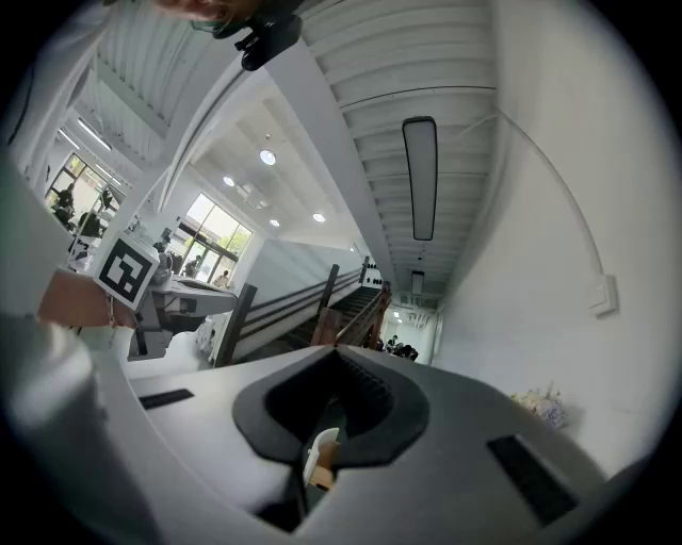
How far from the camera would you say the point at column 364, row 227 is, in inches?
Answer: It's roughly 80.8 inches from the lens.
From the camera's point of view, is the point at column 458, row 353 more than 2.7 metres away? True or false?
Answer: False
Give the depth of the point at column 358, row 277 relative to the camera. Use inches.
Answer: Close to 235.3 inches.
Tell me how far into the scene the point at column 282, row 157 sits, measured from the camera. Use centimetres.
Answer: Roughly 430.4 centimetres.
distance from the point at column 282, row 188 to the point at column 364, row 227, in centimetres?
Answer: Close to 502.2 centimetres.
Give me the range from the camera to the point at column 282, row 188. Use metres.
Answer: It's 5.645 metres away.
